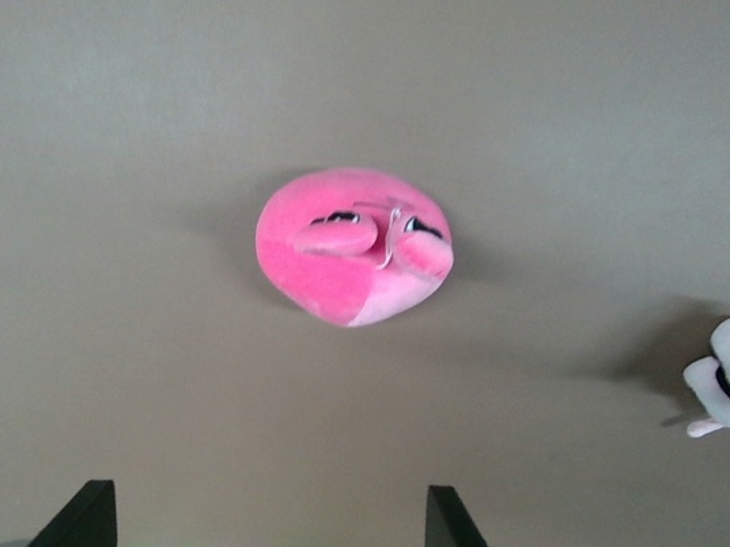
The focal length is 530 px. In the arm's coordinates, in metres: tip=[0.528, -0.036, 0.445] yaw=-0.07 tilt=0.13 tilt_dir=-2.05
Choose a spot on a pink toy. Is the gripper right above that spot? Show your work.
Pink toy: pixel (348, 244)
Where the gripper would land: (312, 309)
Offset right in the image ≈ 0.031 m
Offset up in the image ≈ 0.067 m
Image right, in the arm's axes = (cos(yaw), sin(yaw)) = (cos(-0.07), sin(-0.07)) = (0.998, -0.070)
Image up, in the arm's axes = (-sin(yaw), cos(yaw)) = (0.070, 0.998)
Move = offset right · image right + offset up · image up = 0.031 · (0.998, -0.070) + 0.067 · (0.070, 0.998) = (0.036, 0.065) m
New position = tip + move = (0.528, -0.036) + (0.036, 0.065) = (0.564, 0.029) m
Distance to move = √(0.036² + 0.065²) = 0.074 m
Lined up (within 0.02 m)? 0.074 ≥ 0.02, so no
